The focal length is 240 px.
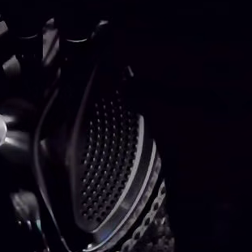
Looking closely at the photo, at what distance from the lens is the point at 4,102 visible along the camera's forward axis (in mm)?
152

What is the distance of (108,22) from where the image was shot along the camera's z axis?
8.6 cm

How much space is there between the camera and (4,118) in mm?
152

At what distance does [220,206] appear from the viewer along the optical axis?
0.102 meters

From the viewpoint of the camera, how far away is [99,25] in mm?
94
